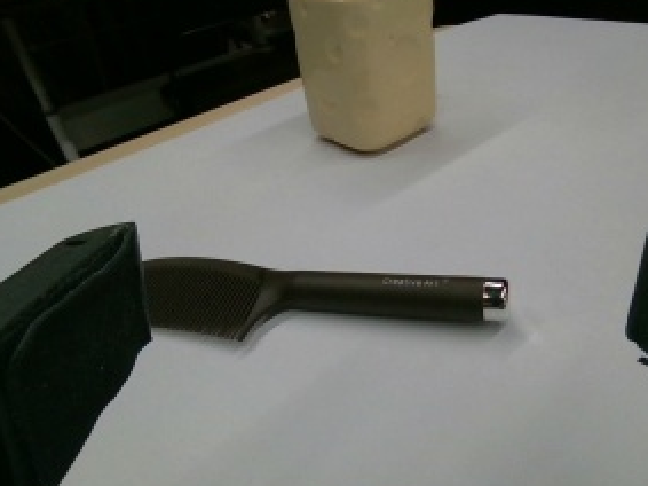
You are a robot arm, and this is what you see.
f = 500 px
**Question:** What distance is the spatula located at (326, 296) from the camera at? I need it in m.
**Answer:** 0.230m

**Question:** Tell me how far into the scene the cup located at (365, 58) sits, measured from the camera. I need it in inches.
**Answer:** 12.8in

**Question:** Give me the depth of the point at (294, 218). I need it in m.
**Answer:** 0.312m

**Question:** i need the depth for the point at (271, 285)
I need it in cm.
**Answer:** 24.2cm

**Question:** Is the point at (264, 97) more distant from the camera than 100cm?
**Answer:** nope

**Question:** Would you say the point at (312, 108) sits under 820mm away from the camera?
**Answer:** yep

